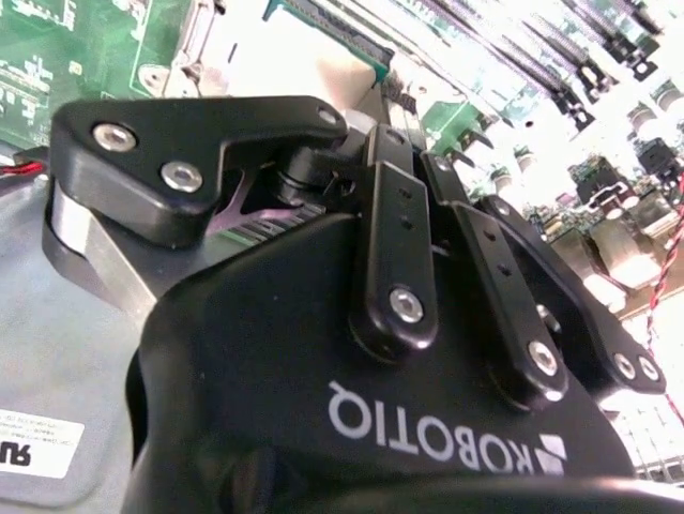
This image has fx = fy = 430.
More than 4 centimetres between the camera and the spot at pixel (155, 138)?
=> yes
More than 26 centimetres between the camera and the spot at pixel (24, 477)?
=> no
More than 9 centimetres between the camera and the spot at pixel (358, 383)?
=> no
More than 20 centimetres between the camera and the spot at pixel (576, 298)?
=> no
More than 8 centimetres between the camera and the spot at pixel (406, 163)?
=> yes
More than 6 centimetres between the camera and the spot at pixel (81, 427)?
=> yes
